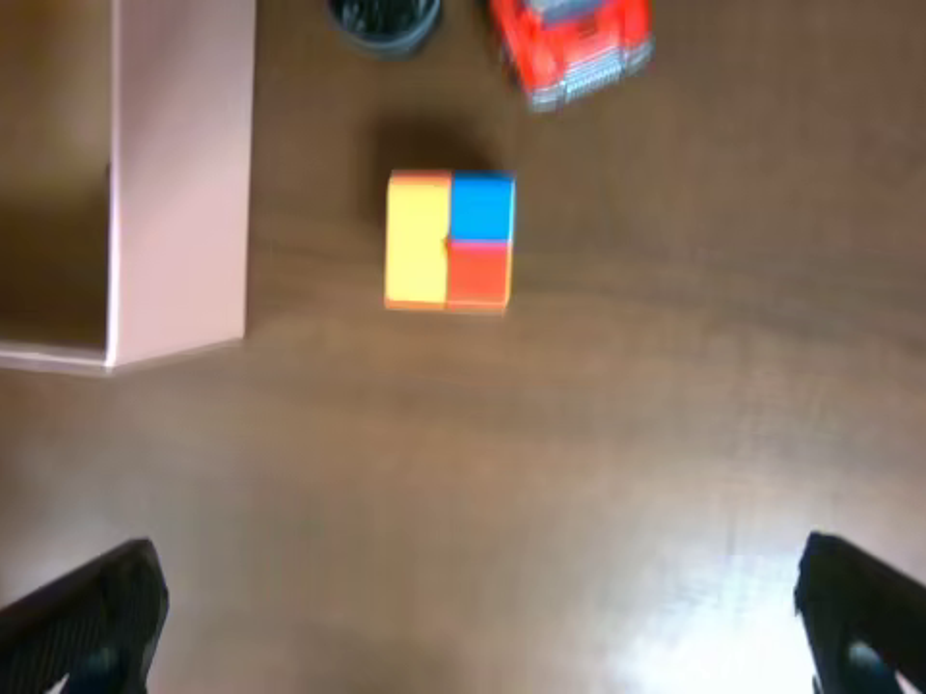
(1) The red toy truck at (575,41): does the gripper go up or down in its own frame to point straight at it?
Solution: up
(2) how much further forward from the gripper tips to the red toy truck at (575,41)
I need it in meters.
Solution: 0.208m
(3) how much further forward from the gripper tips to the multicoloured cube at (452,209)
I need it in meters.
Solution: 0.182m
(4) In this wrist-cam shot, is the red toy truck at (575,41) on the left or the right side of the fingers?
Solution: right
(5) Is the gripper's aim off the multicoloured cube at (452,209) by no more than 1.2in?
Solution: yes
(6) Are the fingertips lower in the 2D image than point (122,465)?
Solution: yes
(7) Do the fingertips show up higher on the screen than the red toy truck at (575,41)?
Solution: no
